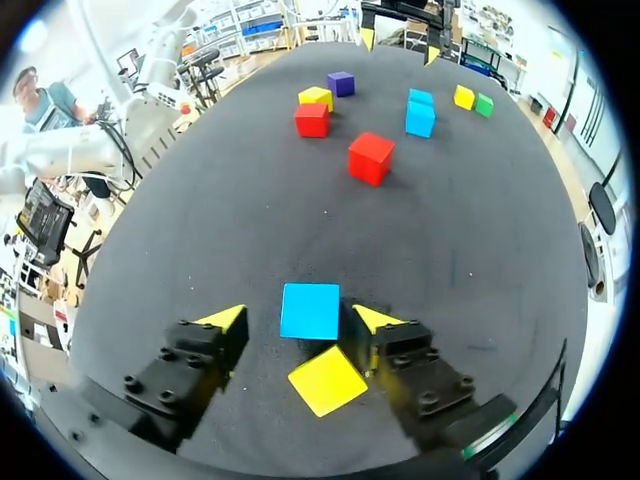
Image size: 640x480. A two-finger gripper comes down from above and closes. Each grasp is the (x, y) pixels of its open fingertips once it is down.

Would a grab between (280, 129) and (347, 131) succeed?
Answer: Yes

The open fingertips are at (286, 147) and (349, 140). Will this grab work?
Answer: No

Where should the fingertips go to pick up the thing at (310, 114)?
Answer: [[291, 125], [338, 127]]

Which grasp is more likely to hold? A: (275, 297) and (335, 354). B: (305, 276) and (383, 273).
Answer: A

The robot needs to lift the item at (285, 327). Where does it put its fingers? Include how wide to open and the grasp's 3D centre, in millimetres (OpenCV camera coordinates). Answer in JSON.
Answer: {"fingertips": [[274, 312], [356, 317]], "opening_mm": 50, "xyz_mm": [5, 50, 122]}

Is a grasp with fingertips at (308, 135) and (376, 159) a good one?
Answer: No

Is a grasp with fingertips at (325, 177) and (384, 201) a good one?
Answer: No

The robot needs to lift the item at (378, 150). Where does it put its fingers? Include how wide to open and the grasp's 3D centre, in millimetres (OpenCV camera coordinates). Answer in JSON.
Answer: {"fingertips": [[344, 155], [397, 177]], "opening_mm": 53, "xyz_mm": [56, -60, 174]}

